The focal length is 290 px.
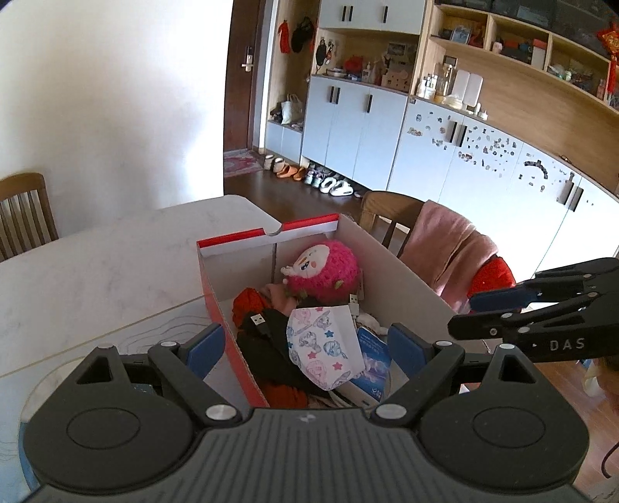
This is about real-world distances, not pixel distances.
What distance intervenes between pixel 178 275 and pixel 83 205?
96.3 centimetres

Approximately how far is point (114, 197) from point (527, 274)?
2.286 m

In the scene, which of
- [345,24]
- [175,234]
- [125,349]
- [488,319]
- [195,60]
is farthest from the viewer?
[345,24]

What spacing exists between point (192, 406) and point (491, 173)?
1869 mm

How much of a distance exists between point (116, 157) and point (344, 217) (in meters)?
1.088

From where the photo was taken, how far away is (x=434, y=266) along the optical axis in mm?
661

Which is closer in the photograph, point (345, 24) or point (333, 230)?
point (333, 230)

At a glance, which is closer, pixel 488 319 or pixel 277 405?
pixel 488 319

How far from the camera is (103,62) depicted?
706 millimetres

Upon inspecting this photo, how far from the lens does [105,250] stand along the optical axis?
0.448 meters

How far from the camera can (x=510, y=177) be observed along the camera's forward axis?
4.425 feet

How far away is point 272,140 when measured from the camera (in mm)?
2967

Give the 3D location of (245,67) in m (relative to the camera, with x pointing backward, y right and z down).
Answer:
(-2.541, -0.642, -2.024)

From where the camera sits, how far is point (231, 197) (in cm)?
65.2

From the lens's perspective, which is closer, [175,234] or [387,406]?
[387,406]

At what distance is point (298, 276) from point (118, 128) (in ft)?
3.574

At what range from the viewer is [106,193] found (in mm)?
1023

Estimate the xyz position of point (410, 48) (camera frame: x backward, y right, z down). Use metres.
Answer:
(-1.744, 0.822, -1.666)

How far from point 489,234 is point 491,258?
1282mm

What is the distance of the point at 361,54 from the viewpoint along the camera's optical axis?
2098 millimetres

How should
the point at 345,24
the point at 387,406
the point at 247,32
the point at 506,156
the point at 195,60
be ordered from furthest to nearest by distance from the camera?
1. the point at 247,32
2. the point at 345,24
3. the point at 506,156
4. the point at 195,60
5. the point at 387,406

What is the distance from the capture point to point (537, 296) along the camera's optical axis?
166 millimetres

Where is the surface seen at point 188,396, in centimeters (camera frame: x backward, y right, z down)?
(-6.4, -3.0, 3.5)
